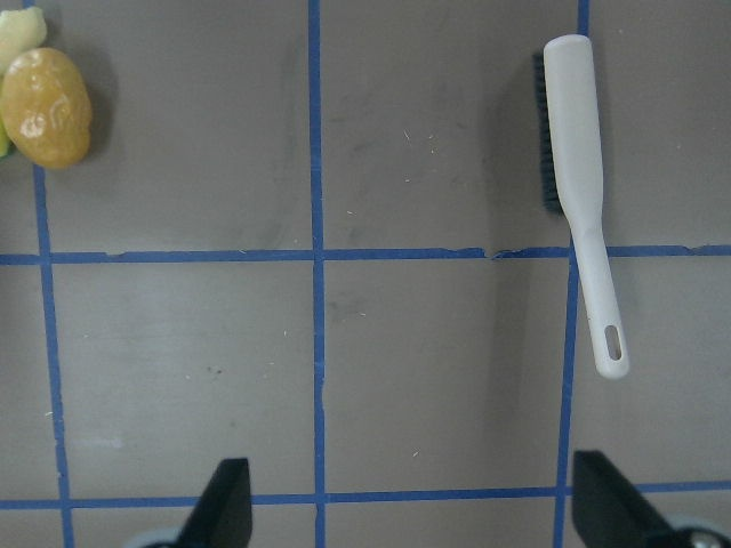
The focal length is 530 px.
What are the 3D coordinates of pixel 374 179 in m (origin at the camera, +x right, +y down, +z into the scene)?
(0.006, -0.086, 0.476)

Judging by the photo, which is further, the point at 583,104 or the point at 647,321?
the point at 647,321

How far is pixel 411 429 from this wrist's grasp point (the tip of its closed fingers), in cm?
36.4

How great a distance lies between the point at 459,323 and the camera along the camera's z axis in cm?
49.9

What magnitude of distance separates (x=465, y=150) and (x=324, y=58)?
14.7 centimetres

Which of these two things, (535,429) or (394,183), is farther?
(535,429)

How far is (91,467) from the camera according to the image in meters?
0.506

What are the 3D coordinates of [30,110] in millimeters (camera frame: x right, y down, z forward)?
(-262, -129, 411)

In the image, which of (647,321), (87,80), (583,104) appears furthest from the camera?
(647,321)

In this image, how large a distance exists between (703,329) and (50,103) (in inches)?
23.90

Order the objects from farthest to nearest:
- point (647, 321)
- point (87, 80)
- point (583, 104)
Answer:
point (647, 321), point (87, 80), point (583, 104)

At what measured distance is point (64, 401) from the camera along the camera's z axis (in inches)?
19.50

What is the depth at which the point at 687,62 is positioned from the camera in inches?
18.52

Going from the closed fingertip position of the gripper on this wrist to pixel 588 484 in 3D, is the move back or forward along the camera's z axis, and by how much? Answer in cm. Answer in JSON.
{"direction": "back", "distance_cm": 2.7}

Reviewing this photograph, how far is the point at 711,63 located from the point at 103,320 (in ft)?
1.956

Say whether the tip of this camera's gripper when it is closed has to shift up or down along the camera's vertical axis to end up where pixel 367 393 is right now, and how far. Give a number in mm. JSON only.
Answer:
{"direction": "down", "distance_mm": 54}

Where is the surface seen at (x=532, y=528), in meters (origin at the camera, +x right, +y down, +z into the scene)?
(0.167, 0.254, 0.532)

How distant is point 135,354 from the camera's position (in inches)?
19.34

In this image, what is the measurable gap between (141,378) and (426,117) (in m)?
0.355

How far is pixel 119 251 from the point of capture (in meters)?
0.478

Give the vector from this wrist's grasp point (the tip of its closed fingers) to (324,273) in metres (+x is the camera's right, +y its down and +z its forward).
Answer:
(-0.051, -0.060, 0.327)

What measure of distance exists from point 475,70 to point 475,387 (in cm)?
29.1

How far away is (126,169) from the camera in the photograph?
0.468 meters

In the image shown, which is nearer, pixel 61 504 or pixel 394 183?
pixel 394 183

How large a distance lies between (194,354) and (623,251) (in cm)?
41.0

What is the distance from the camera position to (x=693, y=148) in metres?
0.482

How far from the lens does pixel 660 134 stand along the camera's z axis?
47.9cm
